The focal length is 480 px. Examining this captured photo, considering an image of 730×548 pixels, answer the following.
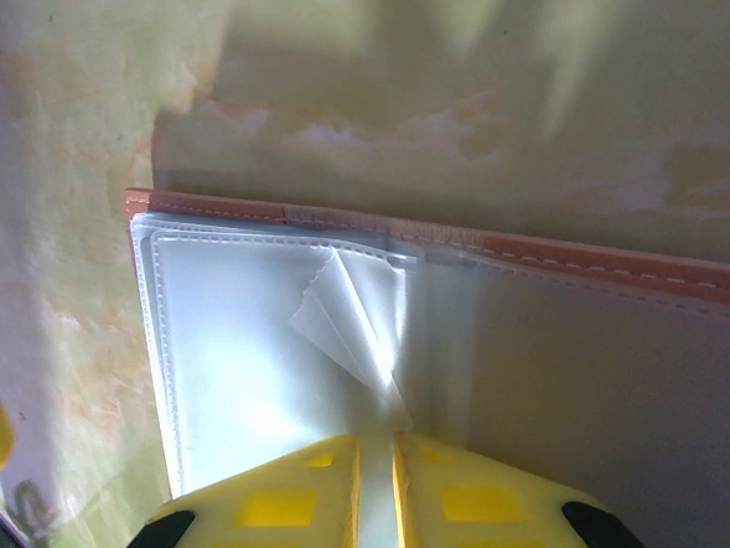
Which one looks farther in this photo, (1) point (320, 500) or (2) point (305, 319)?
(2) point (305, 319)

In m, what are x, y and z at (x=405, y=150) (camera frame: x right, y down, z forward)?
(0.007, -0.021, 0.082)

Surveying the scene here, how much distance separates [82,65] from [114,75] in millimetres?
17

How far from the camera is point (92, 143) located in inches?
5.69

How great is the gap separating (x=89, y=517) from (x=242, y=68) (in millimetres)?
241

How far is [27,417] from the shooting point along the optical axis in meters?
0.260

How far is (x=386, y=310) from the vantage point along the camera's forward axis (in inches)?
3.50

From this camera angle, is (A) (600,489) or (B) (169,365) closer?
(A) (600,489)

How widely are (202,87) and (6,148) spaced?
125 millimetres

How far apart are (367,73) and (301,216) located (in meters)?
0.031

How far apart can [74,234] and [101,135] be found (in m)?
0.045

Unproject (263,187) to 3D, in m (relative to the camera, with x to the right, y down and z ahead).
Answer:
(-0.022, -0.019, 0.105)

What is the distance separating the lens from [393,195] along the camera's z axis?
8.6 centimetres

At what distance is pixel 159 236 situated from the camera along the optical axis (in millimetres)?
115

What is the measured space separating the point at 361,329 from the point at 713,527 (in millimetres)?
62

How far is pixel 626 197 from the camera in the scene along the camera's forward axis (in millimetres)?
64

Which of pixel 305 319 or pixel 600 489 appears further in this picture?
pixel 305 319

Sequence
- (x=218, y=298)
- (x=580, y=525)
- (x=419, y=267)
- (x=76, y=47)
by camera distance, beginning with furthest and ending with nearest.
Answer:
(x=76, y=47) > (x=218, y=298) > (x=419, y=267) > (x=580, y=525)

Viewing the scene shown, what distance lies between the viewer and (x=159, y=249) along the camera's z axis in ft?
0.384

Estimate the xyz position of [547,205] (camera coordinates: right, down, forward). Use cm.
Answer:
(2.7, -1.0, 7.1)

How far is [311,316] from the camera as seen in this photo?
10.0 cm

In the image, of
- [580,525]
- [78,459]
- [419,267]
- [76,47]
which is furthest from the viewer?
[78,459]

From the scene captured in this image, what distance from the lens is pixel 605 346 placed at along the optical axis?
2.74 inches
